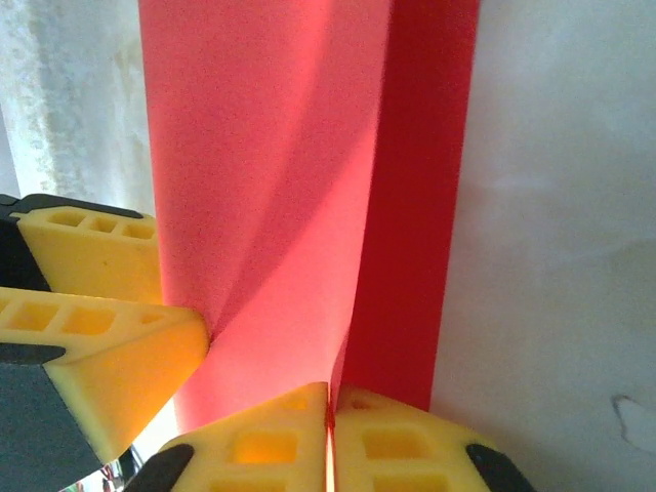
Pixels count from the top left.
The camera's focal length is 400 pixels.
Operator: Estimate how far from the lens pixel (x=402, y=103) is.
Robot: 2.7 inches.
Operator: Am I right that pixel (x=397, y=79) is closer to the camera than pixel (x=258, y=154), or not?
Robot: Yes.
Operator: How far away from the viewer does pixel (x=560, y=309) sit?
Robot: 2.4 inches.
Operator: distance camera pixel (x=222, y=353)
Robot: 4.7 inches.
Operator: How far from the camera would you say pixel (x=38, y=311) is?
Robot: 3.9 inches.
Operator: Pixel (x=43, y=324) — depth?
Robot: 3.9 inches.
